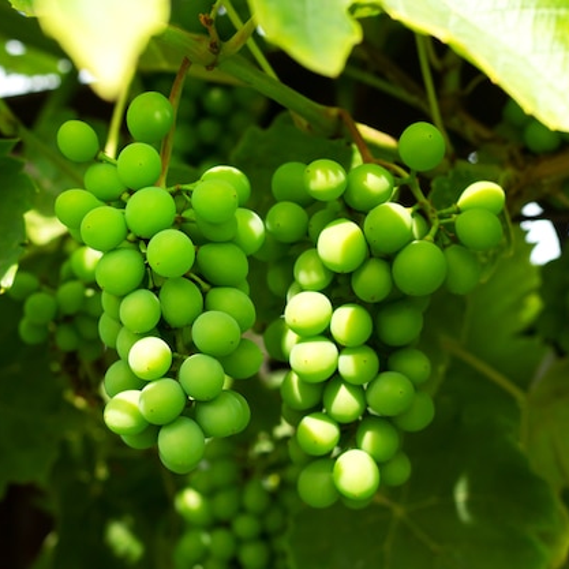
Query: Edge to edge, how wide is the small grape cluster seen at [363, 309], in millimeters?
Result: About 64 mm, judging by the image.
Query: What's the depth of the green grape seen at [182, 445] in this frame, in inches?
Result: Estimated at 18.4 in.
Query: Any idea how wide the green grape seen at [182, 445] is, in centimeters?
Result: Roughly 1.4 cm.
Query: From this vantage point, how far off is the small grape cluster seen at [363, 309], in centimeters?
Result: About 50.7 cm.
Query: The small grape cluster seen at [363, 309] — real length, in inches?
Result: About 4.9 in, I think.
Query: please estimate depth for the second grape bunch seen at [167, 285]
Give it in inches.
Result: I'd say 19.0 in.
